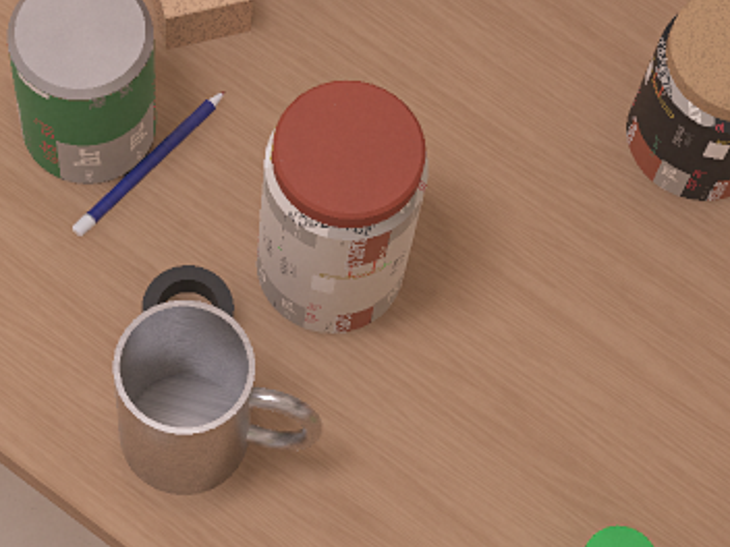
The depth of the can near (83, 75) is 1056 mm.
Comparing the surface at (374, 228) with the surface at (216, 27), the nearer to the camera is the surface at (374, 228).
The range from the camera to the mug near (195, 386) is 1111 mm.
The depth of the surface at (139, 85) is 1077 mm.
The camera is separated from the surface at (361, 313) by 1108 mm.
The range from the camera to the surface at (299, 214) is 1009 mm.
